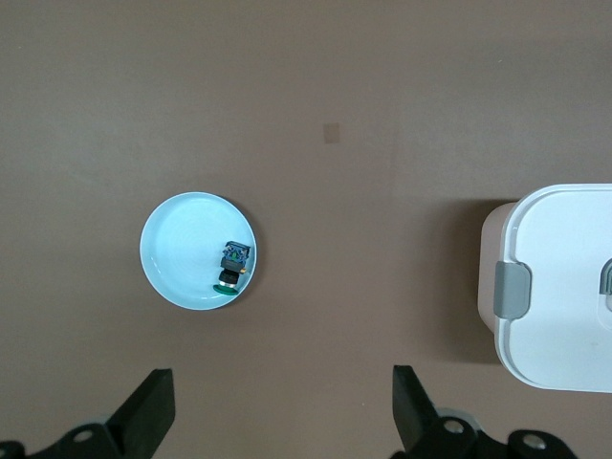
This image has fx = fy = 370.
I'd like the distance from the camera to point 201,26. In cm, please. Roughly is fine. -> 56 centimeters
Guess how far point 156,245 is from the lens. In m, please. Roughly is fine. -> 0.59 meters
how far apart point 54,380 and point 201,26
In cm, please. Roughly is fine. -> 63 centimeters
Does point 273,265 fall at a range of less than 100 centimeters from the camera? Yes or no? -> yes
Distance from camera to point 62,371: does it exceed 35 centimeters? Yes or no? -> yes
